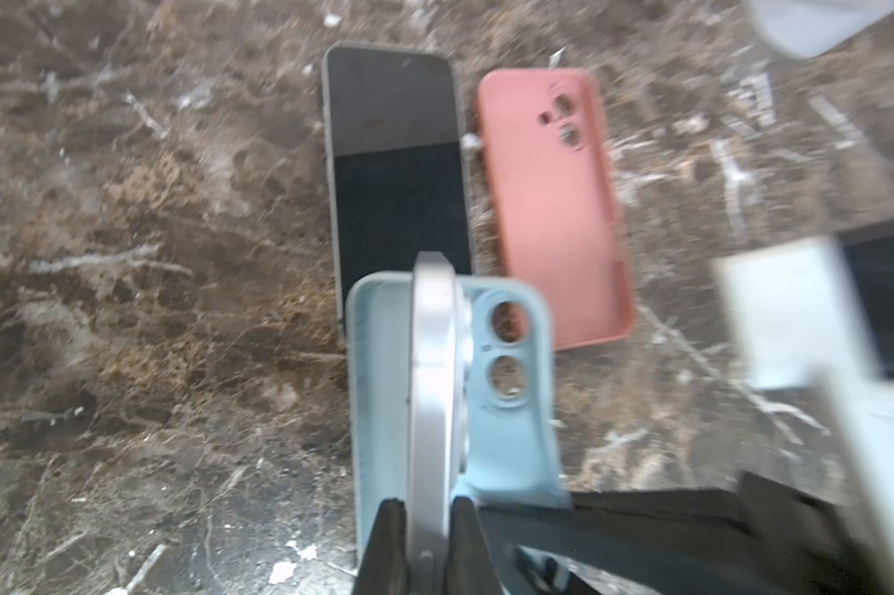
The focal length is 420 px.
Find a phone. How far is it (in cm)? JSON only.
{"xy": [396, 162], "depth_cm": 21.4}
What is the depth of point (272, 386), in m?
0.191
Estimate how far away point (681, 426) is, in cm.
24.6
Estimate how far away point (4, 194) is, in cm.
17.4
